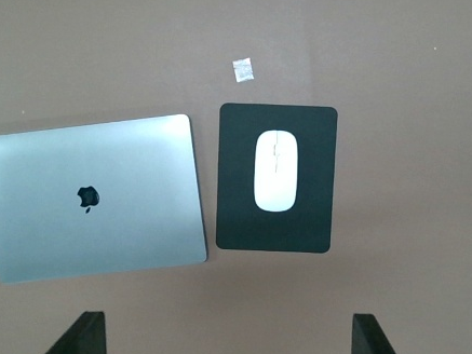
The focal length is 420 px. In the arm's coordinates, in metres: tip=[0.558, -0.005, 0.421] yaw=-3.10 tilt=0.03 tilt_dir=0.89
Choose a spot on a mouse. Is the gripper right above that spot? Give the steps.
Mouse: at (275, 171)
Where the gripper would land: (255, 175)
Error right in the image ~ 0.028 m
Error up in the image ~ 0.005 m
Image right, in the arm's axes = (cos(yaw), sin(yaw)) = (cos(-3.10), sin(-3.10)) = (-0.999, -0.042)
Image up, in the arm's axes = (-sin(yaw), cos(yaw)) = (0.042, -0.999)
Move = error right * image right + error up * image up = 0.028 * (-0.999, -0.042) + 0.005 * (0.042, -0.999) = (-0.028, -0.006) m
New position = tip + move = (0.558, -0.005) + (-0.028, -0.006) = (0.530, -0.011) m
Distance to move = sqrt((-0.028)**2 + (-0.006)**2) = 0.029 m
Lined up (within 0.02 m)? 0.029 >= 0.02, so no
